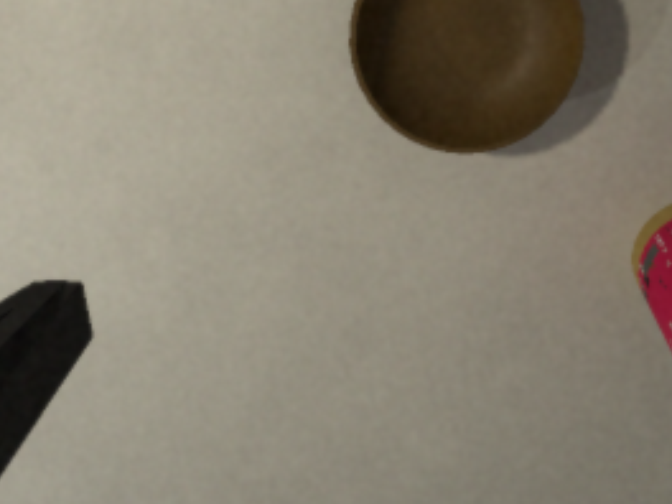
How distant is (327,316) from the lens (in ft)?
1.440

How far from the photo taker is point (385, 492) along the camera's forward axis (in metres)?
0.490

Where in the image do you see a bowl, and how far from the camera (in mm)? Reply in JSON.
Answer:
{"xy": [467, 36], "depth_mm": 354}

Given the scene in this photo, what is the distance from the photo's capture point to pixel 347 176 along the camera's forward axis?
0.399m

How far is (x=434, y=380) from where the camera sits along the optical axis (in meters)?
0.449

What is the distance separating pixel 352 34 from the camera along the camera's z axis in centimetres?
33.8

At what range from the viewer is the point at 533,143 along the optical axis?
37.7 centimetres

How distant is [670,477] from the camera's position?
45.9 centimetres
